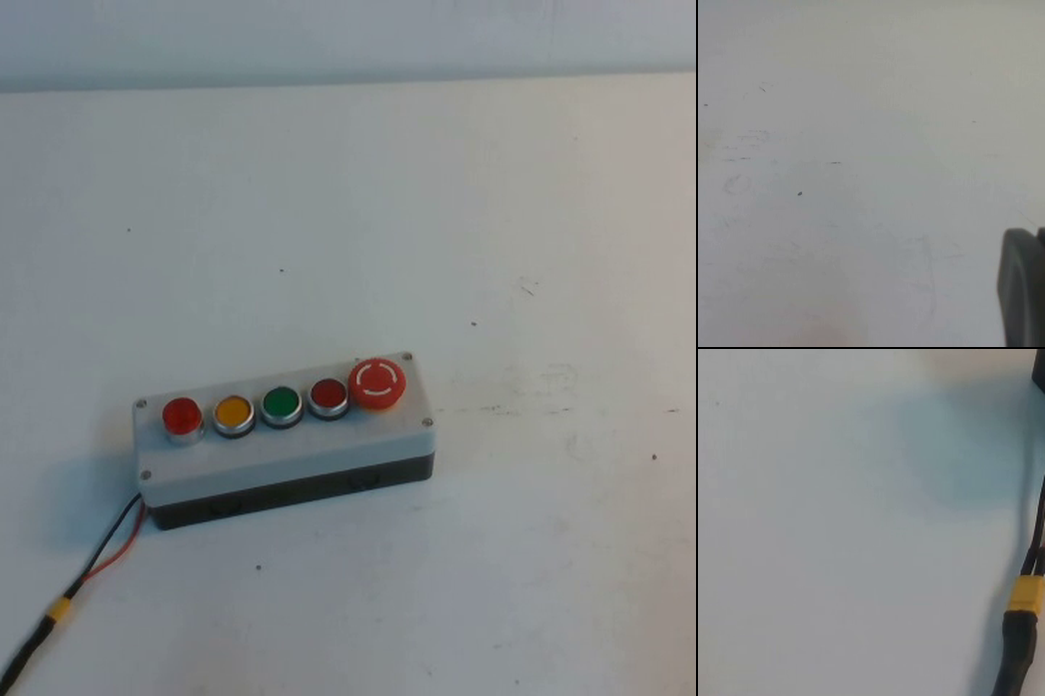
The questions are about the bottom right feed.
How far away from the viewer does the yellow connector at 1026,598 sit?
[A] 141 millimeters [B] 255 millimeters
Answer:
B
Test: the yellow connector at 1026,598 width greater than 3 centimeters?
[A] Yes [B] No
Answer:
B
